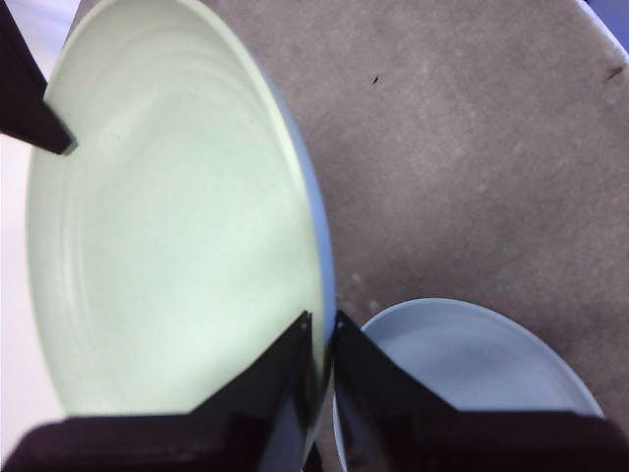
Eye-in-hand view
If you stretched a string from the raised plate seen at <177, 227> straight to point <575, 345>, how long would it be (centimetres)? It comes to 23.2 centimetres.
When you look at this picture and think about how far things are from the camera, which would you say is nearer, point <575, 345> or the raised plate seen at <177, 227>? The raised plate seen at <177, 227> is nearer the lens.
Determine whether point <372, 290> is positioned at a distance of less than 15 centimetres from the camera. no
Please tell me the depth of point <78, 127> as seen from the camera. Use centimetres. Estimated at 20.3 centimetres.
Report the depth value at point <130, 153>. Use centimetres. 19.8 centimetres.
